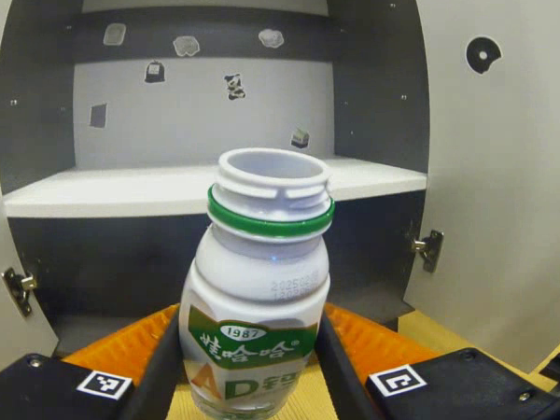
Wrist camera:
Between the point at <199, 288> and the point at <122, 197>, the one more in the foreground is the point at <199, 288>.
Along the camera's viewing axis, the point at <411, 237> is 38.8 centimeters out.
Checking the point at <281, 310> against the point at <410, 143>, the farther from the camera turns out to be the point at <410, 143>.
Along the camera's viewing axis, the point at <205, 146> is 51.6 centimeters out.
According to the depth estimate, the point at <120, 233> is 46.5 centimeters from the camera.
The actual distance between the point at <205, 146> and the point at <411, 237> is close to 38.5 centimeters.
